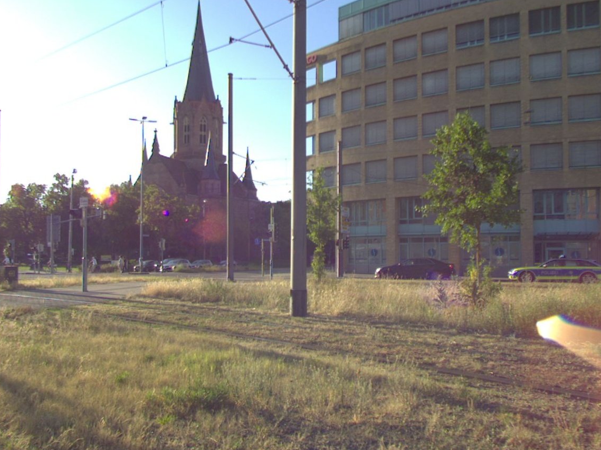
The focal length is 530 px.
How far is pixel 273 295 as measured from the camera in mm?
14299

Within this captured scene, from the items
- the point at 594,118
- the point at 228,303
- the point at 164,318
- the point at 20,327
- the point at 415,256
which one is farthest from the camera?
the point at 415,256

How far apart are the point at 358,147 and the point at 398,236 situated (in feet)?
30.1

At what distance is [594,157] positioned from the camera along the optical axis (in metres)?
41.9

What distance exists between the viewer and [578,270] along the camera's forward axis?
95.2 ft

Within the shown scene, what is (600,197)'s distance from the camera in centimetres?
4198

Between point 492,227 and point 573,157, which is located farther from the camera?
point 573,157

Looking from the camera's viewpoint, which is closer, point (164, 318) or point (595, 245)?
point (164, 318)

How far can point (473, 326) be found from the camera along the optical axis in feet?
32.4

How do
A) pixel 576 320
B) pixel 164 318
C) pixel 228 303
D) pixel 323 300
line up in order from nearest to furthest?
pixel 576 320 < pixel 164 318 < pixel 323 300 < pixel 228 303

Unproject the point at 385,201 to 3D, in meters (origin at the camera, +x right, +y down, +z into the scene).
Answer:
(7.71, -2.08, 49.07)

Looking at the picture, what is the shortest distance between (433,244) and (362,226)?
332 inches

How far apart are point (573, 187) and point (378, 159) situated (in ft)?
51.6

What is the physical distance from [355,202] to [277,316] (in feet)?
128

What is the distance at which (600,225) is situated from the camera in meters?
42.0

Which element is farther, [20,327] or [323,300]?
[323,300]

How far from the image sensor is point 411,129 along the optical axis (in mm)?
47671

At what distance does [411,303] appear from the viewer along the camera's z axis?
40.8 feet

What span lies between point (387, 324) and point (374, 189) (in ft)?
128

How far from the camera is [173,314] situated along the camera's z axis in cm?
1214

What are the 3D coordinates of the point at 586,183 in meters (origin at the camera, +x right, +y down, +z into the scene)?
(21.62, -3.07, 41.76)

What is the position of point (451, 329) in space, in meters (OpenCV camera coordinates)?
(2.70, 1.83, 9.65)

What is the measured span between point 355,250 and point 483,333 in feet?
137
